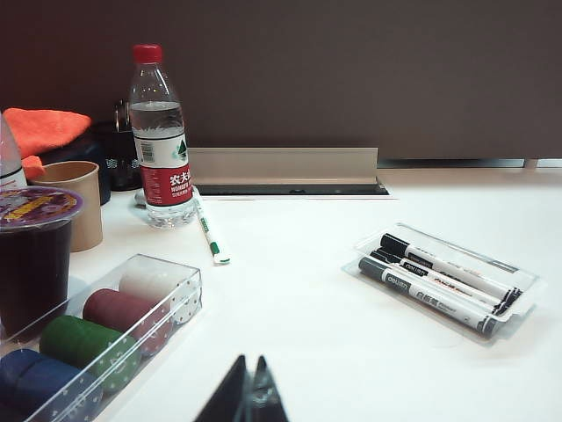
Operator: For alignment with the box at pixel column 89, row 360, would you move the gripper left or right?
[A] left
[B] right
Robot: A
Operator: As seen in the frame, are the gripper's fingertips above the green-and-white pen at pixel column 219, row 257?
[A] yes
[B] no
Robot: B
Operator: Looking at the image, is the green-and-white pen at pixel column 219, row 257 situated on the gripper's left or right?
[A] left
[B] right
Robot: A
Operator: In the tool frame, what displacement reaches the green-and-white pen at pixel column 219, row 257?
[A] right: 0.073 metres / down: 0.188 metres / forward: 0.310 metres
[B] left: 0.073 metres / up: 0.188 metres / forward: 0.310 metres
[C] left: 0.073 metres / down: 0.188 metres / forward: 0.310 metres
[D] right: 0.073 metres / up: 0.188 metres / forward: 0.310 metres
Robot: C
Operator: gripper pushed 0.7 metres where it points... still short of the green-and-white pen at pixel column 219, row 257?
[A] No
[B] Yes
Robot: A
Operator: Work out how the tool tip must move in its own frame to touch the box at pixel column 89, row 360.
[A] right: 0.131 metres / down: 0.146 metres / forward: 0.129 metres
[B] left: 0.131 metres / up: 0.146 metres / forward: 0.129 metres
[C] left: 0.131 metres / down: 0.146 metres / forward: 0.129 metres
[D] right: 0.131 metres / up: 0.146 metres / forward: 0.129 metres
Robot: C
